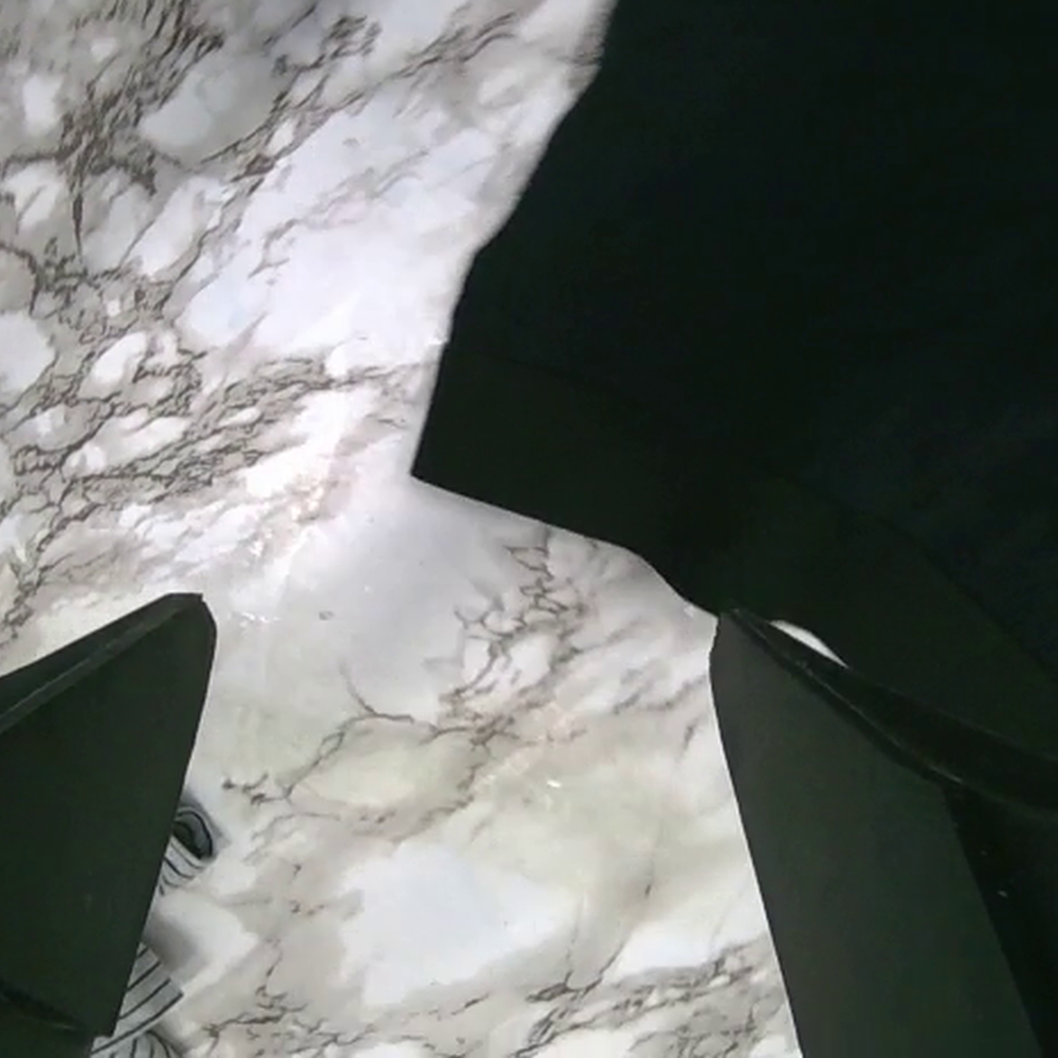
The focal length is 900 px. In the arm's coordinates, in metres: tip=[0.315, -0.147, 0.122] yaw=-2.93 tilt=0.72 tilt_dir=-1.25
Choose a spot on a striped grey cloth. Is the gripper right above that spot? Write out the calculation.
Striped grey cloth: pixel (151, 995)
Where the gripper would land: (493, 526)
Error right in the picture ≈ -0.105 m
Error up in the picture ≈ -0.146 m
Picture right, in the arm's axes = (cos(yaw), sin(yaw)) = (cos(-2.93), sin(-2.93)) = (-0.978, -0.210)
Picture up, in the arm's axes = (-sin(yaw), cos(yaw)) = (0.210, -0.978)
Move = error right × picture right + error up × picture up = -0.105 × (-0.978, -0.210) + (-0.146) × (0.210, -0.978) = (0.072, 0.165) m
Target = tip + move = (0.315, -0.147) + (0.072, 0.165) = (0.387, 0.018) m
Length of the move = √(0.072² + 0.165²) = 0.180 m
Lined up (within 0.02 m)? 0.180 ≥ 0.02, so no
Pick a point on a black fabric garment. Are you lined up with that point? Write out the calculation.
Black fabric garment: pixel (831, 311)
Where the gripper would land: (493, 526)
Error right in the picture ≈ 0.087 m
Error up in the picture ≈ 0.059 m
Picture right, in the arm's axes = (cos(yaw), sin(yaw)) = (cos(-2.93), sin(-2.93)) = (-0.978, -0.210)
Picture up, in the arm's axes = (-sin(yaw), cos(yaw)) = (0.210, -0.978)
Move = error right × picture right + error up × picture up = 0.087 × (-0.978, -0.210) + 0.059 × (0.210, -0.978) = (-0.073, -0.076) m
Target = tip + move = (0.315, -0.147) + (-0.073, -0.076) = (0.242, -0.223) m
Length of the move = √((-0.073)² + (-0.076)²) = 0.105 m
Lined up (within 0.02 m)? 0.105 ≥ 0.02, so no
